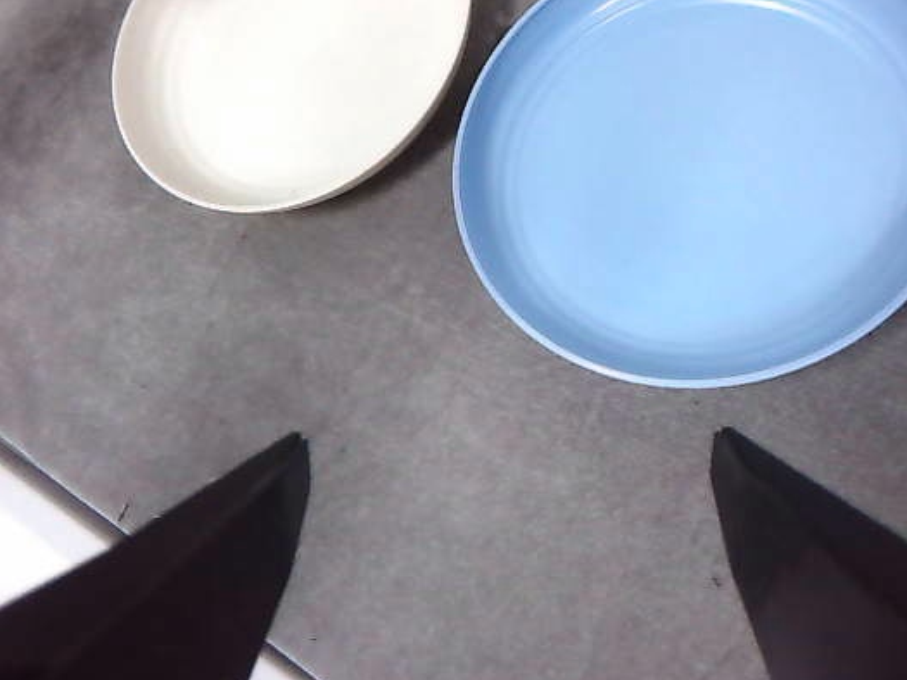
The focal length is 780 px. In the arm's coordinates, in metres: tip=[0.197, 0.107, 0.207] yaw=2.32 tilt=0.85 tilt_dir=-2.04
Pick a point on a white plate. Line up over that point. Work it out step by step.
White plate: at (287, 31)
Where the gripper would land: (693, 548)
Error right in the picture ≈ -0.191 m
Error up in the picture ≈ 0.266 m
Picture right, in the arm's axes = (cos(yaw), sin(yaw)) = (cos(2.32), sin(2.32)) = (-0.681, 0.732)
Picture up, in the arm's axes = (-sin(yaw), cos(yaw)) = (-0.732, -0.681)
Move = error right · picture right + error up · picture up = -0.191 · (-0.681, 0.732) + 0.266 · (-0.732, -0.681) = (-0.065, -0.321) m
Goal = tip + move = (0.197, 0.107) + (-0.065, -0.321) = (0.132, -0.214) m
Distance to move = √((-0.065)² + (-0.321)²) = 0.328 m
Already lined up (within 0.02 m)? 0.328 ≥ 0.02, so no
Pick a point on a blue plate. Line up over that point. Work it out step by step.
Blue plate: at (717, 152)
Where the gripper would land: (693, 548)
Error right in the picture ≈ 0.026 m
Error up in the picture ≈ 0.155 m
Picture right, in the arm's axes = (cos(yaw), sin(yaw)) = (cos(2.32), sin(2.32)) = (-0.681, 0.732)
Picture up, in the arm's axes = (-sin(yaw), cos(yaw)) = (-0.732, -0.681)
Move = error right · picture right + error up · picture up = 0.026 · (-0.681, 0.732) + 0.155 · (-0.732, -0.681) = (-0.131, -0.087) m
Goal = tip + move = (0.197, 0.107) + (-0.131, -0.087) = (0.066, 0.020) m
Distance to move = √((-0.131)² + (-0.087)²) = 0.157 m
Already lined up (within 0.02 m)? 0.157 ≥ 0.02, so no
